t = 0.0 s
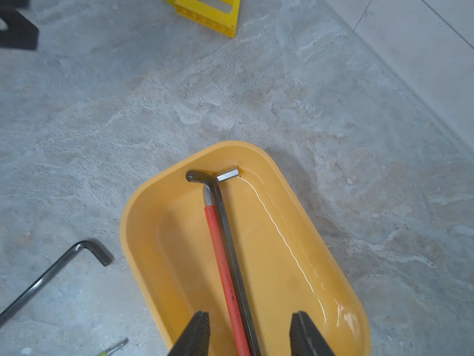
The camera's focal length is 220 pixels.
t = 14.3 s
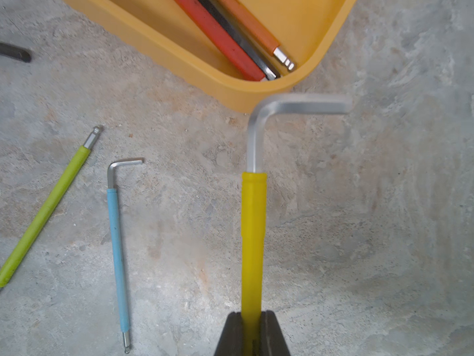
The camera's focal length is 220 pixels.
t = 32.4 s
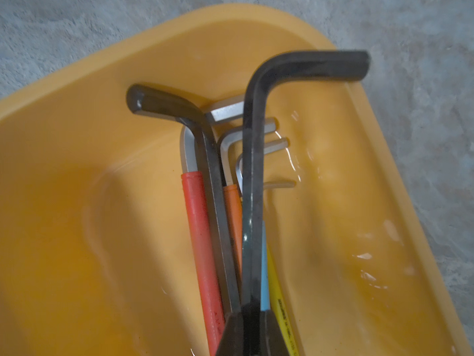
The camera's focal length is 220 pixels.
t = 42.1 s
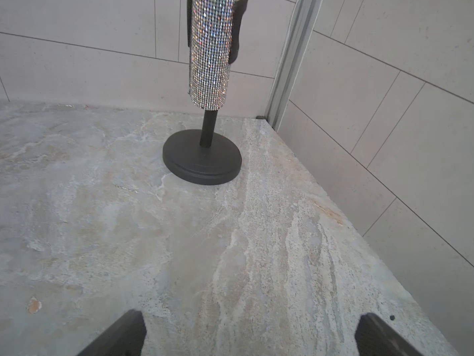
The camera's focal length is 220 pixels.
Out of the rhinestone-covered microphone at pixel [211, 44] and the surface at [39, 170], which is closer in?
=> the rhinestone-covered microphone at pixel [211, 44]
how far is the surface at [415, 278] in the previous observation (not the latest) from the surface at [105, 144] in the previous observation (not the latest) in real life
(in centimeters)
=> roughly 16.3 cm
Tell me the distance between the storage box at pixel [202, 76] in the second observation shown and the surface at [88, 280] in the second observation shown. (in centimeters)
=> roughly 17.8 cm
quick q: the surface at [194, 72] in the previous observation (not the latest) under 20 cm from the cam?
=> yes
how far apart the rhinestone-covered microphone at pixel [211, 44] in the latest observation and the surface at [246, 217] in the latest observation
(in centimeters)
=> roughly 17.4 cm
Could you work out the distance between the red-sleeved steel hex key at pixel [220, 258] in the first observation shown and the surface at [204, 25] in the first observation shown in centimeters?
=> roughly 33.7 cm
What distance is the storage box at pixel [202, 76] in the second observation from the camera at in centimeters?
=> roughly 14.7 cm
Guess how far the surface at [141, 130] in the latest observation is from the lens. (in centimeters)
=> roughly 36.4 cm
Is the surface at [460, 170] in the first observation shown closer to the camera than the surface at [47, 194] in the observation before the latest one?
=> no
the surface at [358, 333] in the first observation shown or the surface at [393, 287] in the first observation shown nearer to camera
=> the surface at [358, 333] in the first observation shown
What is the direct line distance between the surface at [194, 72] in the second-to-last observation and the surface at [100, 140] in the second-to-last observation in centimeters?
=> roughly 6.2 cm
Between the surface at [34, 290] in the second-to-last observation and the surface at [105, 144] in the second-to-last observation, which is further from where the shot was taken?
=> the surface at [105, 144] in the second-to-last observation
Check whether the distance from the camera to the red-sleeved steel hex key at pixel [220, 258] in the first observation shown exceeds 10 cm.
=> yes
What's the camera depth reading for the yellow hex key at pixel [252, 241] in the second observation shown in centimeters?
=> roughly 8.0 cm
